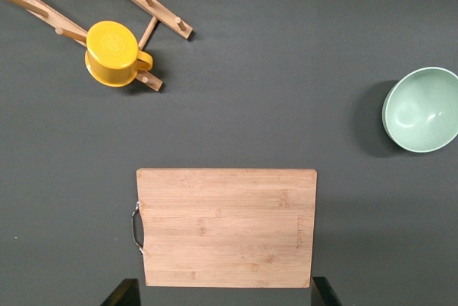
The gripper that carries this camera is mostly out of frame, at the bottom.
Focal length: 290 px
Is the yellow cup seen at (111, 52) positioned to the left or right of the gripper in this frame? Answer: Pretty sure it's left.
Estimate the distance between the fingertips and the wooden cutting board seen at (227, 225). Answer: 40.0 centimeters away.
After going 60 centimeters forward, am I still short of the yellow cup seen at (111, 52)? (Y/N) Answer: N.
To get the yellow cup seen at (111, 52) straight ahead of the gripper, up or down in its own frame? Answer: You'd move up.
